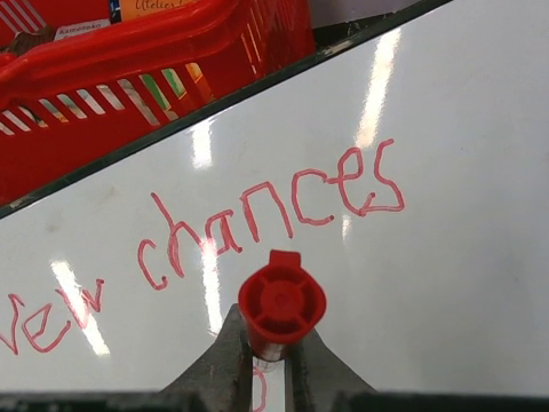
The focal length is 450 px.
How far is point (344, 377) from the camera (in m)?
0.086
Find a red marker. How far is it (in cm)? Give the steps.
Pixel: (280, 298)
Endpoints: (249, 277), (307, 333)
Size in pixels = √((307 - 249)² + (333 - 277)²) = 81 px
Physical size ≈ 1.3 cm
Distance = focal length × physical size / size in pixels = 450 × 1.3 / 81 = 7.2 cm
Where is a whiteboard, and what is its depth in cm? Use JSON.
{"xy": [484, 275], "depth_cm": 21.2}
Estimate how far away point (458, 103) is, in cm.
20.3
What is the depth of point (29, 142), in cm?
32.2
